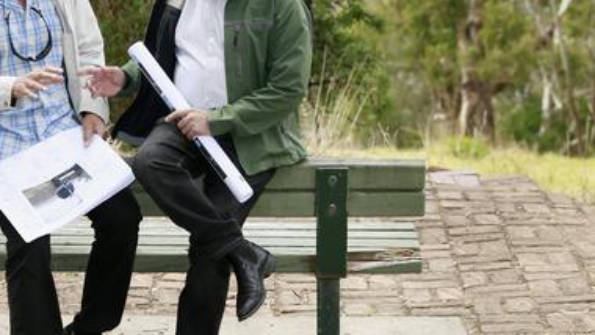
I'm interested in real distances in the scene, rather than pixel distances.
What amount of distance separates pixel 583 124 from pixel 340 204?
97.1 feet

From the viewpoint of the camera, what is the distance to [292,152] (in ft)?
16.5

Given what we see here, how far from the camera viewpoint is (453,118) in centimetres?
3414

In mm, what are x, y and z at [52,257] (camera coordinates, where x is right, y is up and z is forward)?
(-807, -297, 5079)

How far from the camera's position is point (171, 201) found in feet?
15.6

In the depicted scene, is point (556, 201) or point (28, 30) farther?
point (556, 201)

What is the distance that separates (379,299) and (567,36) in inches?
1028

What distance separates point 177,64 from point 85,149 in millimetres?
488

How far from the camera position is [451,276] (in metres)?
6.88

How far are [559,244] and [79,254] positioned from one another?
3.03 m

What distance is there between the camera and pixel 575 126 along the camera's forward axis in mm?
28707

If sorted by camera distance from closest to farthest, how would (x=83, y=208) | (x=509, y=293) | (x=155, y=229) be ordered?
(x=83, y=208) < (x=155, y=229) < (x=509, y=293)

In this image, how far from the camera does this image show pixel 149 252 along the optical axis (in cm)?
511

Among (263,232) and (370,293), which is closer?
(263,232)

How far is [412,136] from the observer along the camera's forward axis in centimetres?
2059

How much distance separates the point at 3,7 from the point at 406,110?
107 feet

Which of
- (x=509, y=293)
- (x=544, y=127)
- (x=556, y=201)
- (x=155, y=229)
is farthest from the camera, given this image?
(x=544, y=127)

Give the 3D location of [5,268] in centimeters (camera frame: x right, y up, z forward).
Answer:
(-92, -32, 484)

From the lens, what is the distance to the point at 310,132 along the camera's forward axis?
1030cm

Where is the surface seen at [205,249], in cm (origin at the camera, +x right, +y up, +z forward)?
(-28, -26, 480)

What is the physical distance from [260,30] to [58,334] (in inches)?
45.3

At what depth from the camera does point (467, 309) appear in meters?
6.33

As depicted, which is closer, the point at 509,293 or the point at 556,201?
the point at 509,293
